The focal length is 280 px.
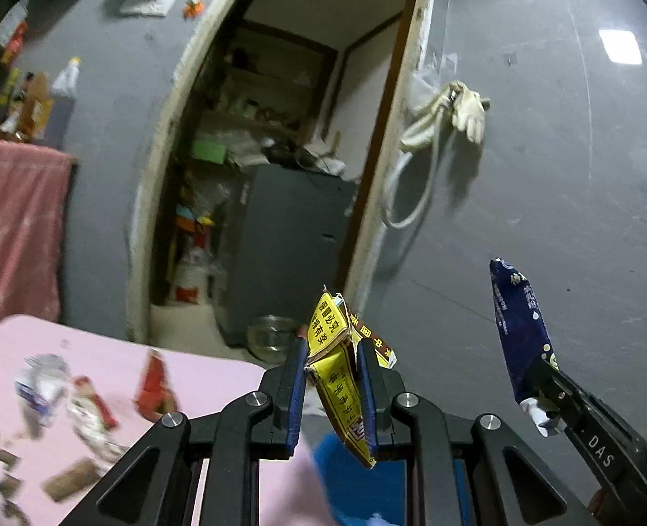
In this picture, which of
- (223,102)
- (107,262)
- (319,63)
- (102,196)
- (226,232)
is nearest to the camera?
(102,196)

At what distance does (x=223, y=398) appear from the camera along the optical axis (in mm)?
276

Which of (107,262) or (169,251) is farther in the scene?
(169,251)

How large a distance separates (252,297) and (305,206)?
462 millimetres

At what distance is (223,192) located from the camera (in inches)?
70.48

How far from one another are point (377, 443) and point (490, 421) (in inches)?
1.32

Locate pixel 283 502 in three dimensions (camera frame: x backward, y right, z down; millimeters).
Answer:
(-159, -34, 190)

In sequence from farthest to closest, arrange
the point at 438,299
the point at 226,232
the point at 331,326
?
the point at 226,232 > the point at 438,299 > the point at 331,326

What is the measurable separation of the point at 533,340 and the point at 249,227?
42.73 inches

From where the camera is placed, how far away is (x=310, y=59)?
182.0 centimetres

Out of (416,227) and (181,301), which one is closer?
(416,227)

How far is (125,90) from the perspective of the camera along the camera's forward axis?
1.613 feet

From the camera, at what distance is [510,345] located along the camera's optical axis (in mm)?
174

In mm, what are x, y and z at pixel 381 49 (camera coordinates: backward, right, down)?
(-1331, 353, -1343)

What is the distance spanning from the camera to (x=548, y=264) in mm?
484

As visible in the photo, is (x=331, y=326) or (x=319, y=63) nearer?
(x=331, y=326)

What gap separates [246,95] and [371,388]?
86.36 inches

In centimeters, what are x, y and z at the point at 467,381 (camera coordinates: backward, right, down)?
(-63.0, 38.8, 31.8)

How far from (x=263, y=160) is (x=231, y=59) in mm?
1017

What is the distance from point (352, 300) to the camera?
3.197 ft

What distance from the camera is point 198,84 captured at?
3.963 ft

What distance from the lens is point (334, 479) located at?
373 millimetres

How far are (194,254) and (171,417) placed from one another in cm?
164.8
